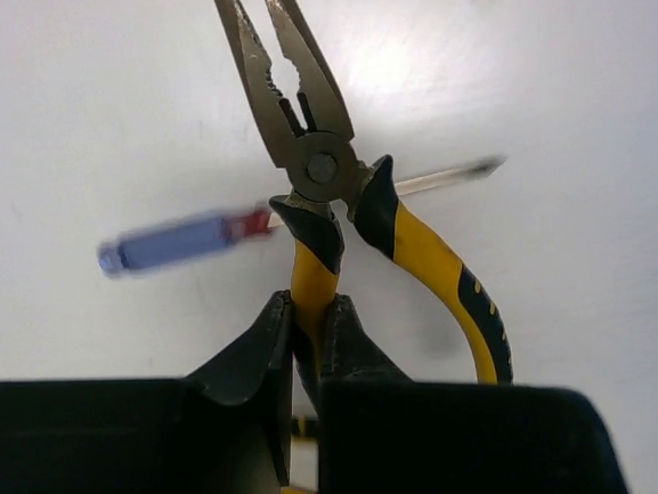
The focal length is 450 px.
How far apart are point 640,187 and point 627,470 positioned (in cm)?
14.3

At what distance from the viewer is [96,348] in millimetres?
216

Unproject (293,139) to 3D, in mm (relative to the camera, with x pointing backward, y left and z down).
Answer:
(-109, 9, -26)

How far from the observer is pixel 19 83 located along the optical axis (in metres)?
0.188

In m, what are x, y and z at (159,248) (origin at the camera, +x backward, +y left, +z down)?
(-0.198, 0.075, 0.001)

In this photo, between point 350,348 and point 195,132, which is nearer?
point 350,348

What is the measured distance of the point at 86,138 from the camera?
19.2 cm

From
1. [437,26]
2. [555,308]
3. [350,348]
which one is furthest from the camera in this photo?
[555,308]

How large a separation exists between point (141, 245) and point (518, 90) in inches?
6.77

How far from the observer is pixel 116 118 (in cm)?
19.0

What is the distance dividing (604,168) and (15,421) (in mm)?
214

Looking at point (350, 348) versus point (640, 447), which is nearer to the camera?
point (350, 348)

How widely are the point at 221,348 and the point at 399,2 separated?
16.9 centimetres

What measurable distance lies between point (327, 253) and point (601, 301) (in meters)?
0.150

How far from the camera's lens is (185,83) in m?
0.185

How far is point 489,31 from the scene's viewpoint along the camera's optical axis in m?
0.177

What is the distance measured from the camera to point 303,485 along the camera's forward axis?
22.9cm

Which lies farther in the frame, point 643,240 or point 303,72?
point 643,240

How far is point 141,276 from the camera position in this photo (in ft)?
0.678

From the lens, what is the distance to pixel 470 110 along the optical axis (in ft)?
0.604

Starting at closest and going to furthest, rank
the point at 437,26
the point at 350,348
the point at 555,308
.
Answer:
1. the point at 350,348
2. the point at 437,26
3. the point at 555,308

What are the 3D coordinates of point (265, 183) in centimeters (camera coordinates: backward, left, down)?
(-19.4, 2.7, -2.7)

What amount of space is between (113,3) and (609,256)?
0.768ft
